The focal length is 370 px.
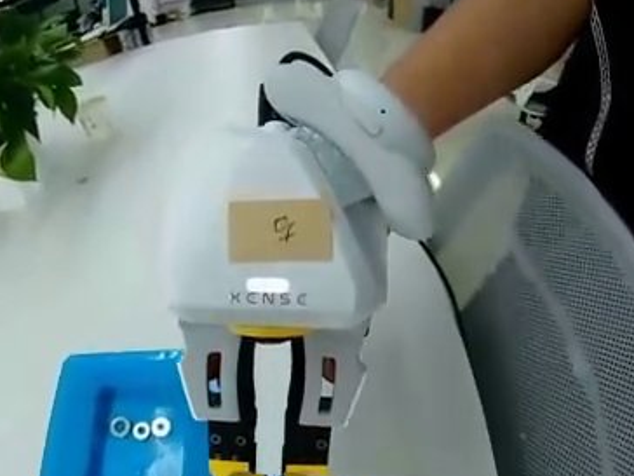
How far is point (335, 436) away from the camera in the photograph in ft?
0.81

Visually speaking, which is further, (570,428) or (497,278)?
(497,278)

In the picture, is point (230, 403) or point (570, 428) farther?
point (570, 428)

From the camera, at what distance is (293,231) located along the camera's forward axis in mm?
91

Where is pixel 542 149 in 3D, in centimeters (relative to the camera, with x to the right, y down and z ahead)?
(21.0, -9.2, 29.2)

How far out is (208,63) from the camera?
966 millimetres

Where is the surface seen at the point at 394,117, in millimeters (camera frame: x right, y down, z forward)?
(20, -31, 88)

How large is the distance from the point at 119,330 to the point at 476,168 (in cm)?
39.8

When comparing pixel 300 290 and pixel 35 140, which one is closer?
pixel 300 290

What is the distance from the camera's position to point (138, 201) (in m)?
0.47

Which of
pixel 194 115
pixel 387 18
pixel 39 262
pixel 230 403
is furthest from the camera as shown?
pixel 387 18

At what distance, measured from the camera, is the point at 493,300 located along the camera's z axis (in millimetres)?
355

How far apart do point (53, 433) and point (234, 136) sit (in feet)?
0.81

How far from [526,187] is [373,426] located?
0.26 meters

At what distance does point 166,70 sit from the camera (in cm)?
96.6

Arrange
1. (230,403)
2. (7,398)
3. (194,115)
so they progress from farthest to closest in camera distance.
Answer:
(194,115)
(7,398)
(230,403)

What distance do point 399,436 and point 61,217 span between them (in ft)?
1.74

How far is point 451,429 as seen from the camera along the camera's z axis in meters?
0.25

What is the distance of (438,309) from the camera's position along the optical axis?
332 millimetres

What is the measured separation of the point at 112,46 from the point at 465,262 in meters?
2.86

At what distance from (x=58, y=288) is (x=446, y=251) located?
46.1cm

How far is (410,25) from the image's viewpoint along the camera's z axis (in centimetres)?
422.6

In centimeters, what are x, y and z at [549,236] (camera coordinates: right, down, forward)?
(21.2, -1.2, 28.9)
